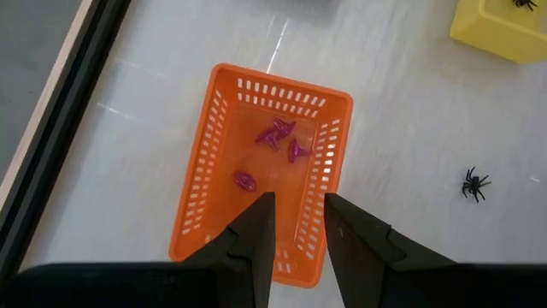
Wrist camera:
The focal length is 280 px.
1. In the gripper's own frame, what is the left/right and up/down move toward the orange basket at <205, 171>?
You'd move 0.070 m left and 0.036 m down.
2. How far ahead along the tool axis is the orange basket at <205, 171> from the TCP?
About 0.120 m.
